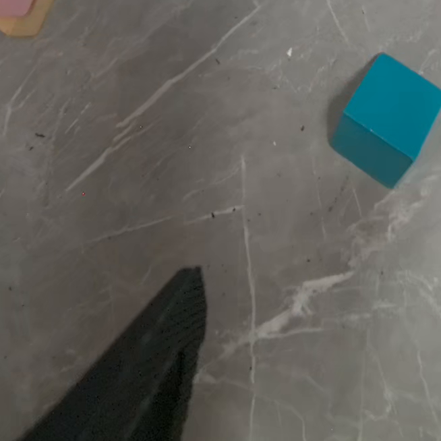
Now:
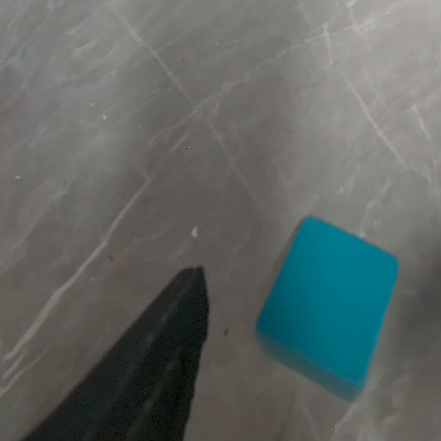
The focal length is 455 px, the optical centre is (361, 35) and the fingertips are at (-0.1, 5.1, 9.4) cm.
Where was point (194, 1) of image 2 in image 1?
out of view
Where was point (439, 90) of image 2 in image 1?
out of view
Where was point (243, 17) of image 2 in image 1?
out of view
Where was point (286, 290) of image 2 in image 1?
[367, 93]
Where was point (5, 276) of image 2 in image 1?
[126, 64]
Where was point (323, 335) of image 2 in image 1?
[391, 124]
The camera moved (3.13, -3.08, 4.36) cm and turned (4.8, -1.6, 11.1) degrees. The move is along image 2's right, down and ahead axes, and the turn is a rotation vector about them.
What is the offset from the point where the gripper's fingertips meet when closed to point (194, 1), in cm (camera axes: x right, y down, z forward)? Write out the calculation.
In image 1: out of view, so can't triangulate
Estimated depth ~ 14.4 cm
Right of the camera = (x - centre x) * depth / focal length = (194 - 361) * 14.4 / 455 = -5.3 cm
Down from the camera = (y - centre y) * depth / focal length = (1 - 35) * 14.4 / 455 = -1.1 cm
Offset = (right, down, depth) - fingertips = (-5.3, -1.1, 14.4) - (-0.1, 5.1, 9.4) = (-5.2, -6.2, 5.0) cm
Between the fingers? no
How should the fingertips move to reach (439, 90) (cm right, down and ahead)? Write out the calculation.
In image 1: out of view, so can't triangulate
Estimated depth ~ 12.7 cm
Right of the camera = (x - centre x) * depth / focal length = (439 - 361) * 12.7 / 455 = 2.2 cm
Down from the camera = (y - centre y) * depth / focal length = (90 - 35) * 12.7 / 455 = 1.5 cm
Offset = (right, down, depth) - fingertips = (2.2, 1.5, 12.7) - (-0.1, 5.1, 9.4) = (2.3, -3.6, 3.3) cm
Between the fingers? no
